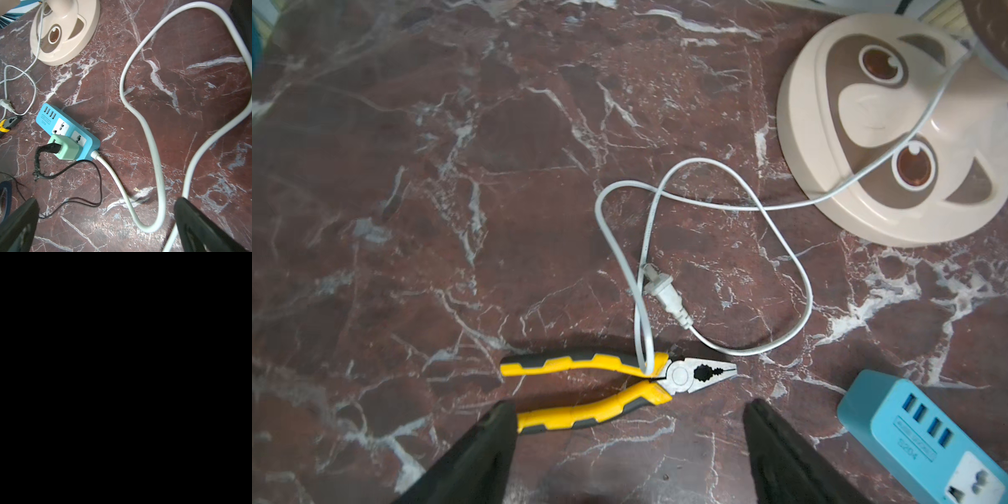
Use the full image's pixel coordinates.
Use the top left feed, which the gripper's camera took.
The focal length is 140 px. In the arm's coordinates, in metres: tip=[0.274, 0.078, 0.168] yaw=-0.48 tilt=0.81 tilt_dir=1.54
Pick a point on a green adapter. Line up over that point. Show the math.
Green adapter: pixel (67, 148)
Where the gripper would land: (145, 179)
Gap right in the image ≈ -0.107 m
Gap up in the image ≈ 0.045 m
Image right, in the arm's axes = (cos(yaw), sin(yaw)) = (cos(-0.48), sin(-0.48)) = (0.887, -0.462)
Image up, in the arm's axes = (-sin(yaw), cos(yaw)) = (0.462, 0.887)
Move = gap right × image right + gap up × image up = -0.107 × (0.887, -0.462) + 0.045 × (0.462, 0.887) = (-0.074, 0.089) m
Target = tip + move = (0.274, 0.078) + (-0.074, 0.089) = (0.200, 0.167) m
Distance to move = √((-0.074)² + 0.089²) = 0.116 m
Lined up before the move (within 0.02 m)? 0.116 ≥ 0.02, so no
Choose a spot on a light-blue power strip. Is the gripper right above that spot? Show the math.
Light-blue power strip: pixel (67, 129)
Where the gripper would land: (145, 179)
Gap right in the image ≈ -0.145 m
Gap up in the image ≈ 0.086 m
Image right, in the arm's axes = (cos(yaw), sin(yaw)) = (cos(-0.48), sin(-0.48)) = (0.887, -0.462)
Image up, in the arm's axes = (-sin(yaw), cos(yaw)) = (0.462, 0.887)
Move = gap right × image right + gap up × image up = -0.145 × (0.887, -0.462) + 0.086 × (0.462, 0.887) = (-0.089, 0.143) m
Target = tip + move = (0.274, 0.078) + (-0.089, 0.143) = (0.185, 0.221) m
Distance to move = √((-0.089)² + 0.143²) = 0.168 m
Lined up (within 0.02 m)? 0.168 ≥ 0.02, so no
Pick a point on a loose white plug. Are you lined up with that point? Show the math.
Loose white plug: pixel (5, 103)
Where the gripper would land: (145, 179)
Gap right in the image ≈ -0.386 m
Gap up in the image ≈ 0.179 m
Image right, in the arm's axes = (cos(yaw), sin(yaw)) = (cos(-0.48), sin(-0.48)) = (0.887, -0.462)
Image up, in the arm's axes = (-sin(yaw), cos(yaw)) = (0.462, 0.887)
Move = gap right × image right + gap up × image up = -0.386 × (0.887, -0.462) + 0.179 × (0.462, 0.887) = (-0.260, 0.337) m
Target = tip + move = (0.274, 0.078) + (-0.260, 0.337) = (0.014, 0.415) m
Distance to move = √((-0.260)² + 0.337²) = 0.426 m
Lined up (within 0.02 m)? 0.426 ≥ 0.02, so no
